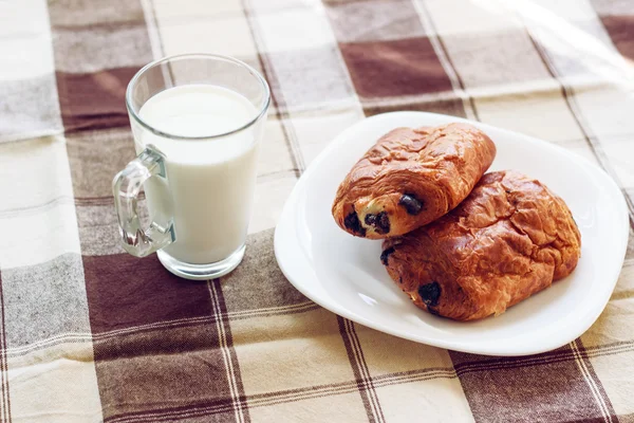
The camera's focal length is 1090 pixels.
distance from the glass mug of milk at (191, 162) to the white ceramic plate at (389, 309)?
approx. 139 millimeters
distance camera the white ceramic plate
approx. 619 millimeters
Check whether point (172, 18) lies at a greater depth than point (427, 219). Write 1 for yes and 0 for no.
1
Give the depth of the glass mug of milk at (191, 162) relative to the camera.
approx. 587 millimeters
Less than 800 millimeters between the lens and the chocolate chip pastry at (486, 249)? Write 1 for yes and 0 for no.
1
